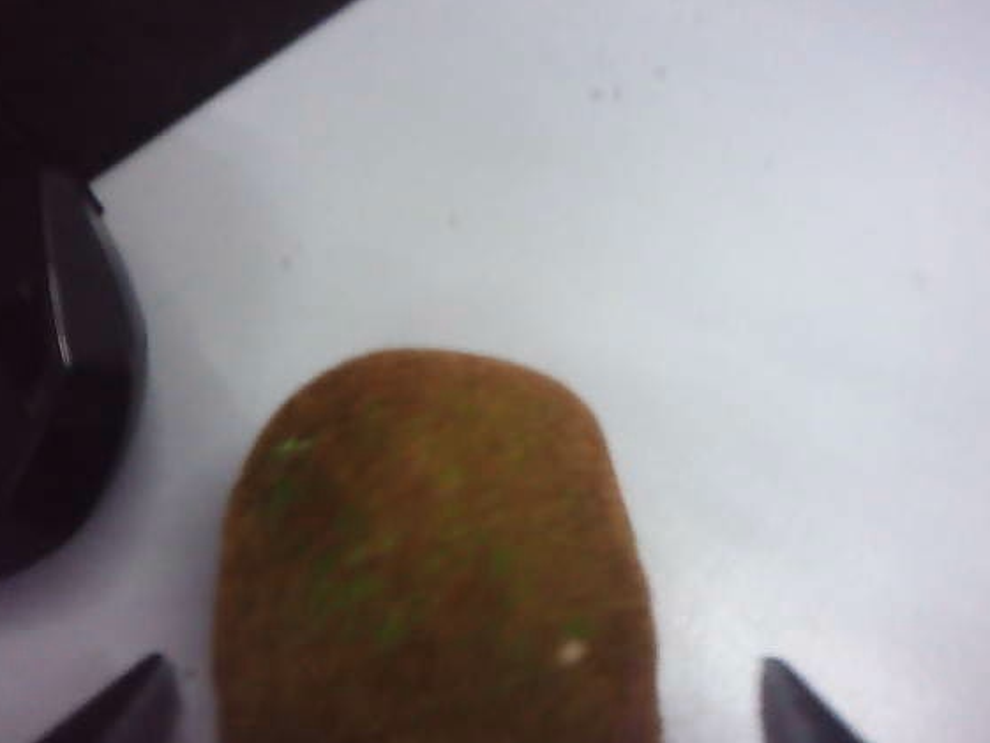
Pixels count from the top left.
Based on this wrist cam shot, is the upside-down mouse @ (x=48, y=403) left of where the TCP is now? yes
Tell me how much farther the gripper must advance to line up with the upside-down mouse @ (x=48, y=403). 2.4 centimeters or so.
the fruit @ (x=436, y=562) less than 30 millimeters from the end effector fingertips yes
